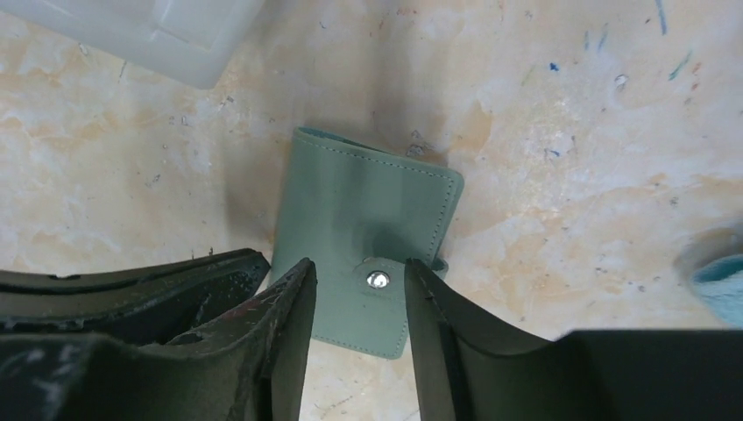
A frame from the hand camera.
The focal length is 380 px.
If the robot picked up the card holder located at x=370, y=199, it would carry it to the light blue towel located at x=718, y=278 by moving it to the right in the frame.
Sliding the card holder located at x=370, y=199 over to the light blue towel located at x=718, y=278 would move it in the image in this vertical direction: down.
